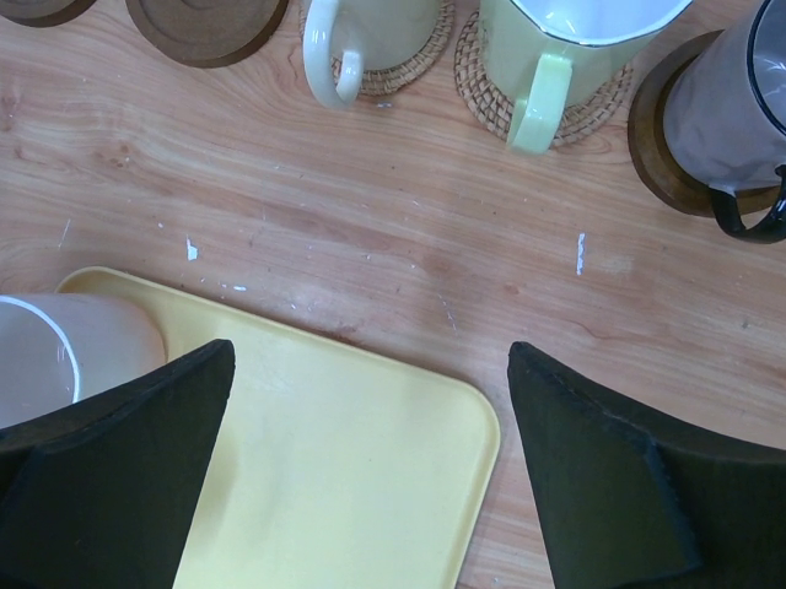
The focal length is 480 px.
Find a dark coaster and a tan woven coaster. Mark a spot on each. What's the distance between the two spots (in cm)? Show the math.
Dark coaster: at (203, 33), depth: about 30.7 cm
Tan woven coaster: at (489, 104), depth: about 29.6 cm
Offset in the image plane: about 19.0 cm
Depth offset = 30.7 - 29.6 = 1.1 cm
Distance = sqrt(offset in the image plane^2 + depth offset^2) = sqrt(19.0^2 + 1.1^2) = 19.0 cm
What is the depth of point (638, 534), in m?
0.074
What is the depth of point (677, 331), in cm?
29.2
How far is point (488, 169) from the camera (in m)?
0.301
